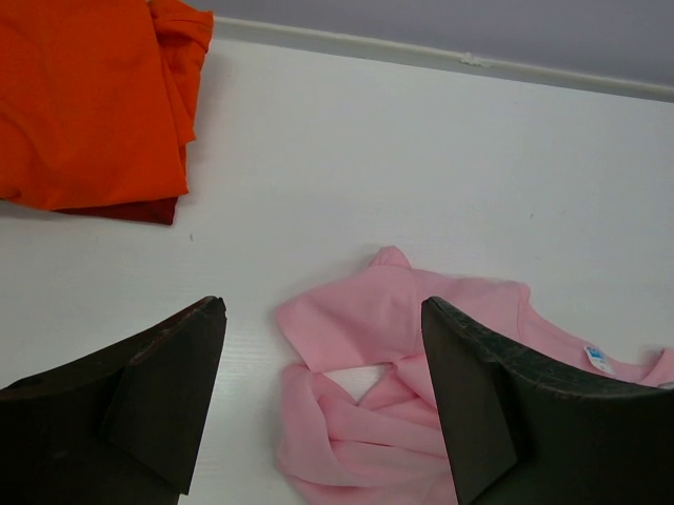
1. Tell me how far into the scene pixel (0,145) sits, measured from the camera. Tell me briefly.
Roughly 32 centimeters.
2. Pixel (288,130) or pixel (11,260): which one is farther away from the camera? Tell me briefly.
Pixel (288,130) is farther.
3. For the log: distance between pixel (304,425) and pixel (288,130)? Tell me briefly.
30 centimeters or so.
4. From where the camera is, is pixel (244,323) the more distant one compared to pixel (304,425)?
yes
5. Under 80 centimeters from the camera, pixel (73,137)?
yes
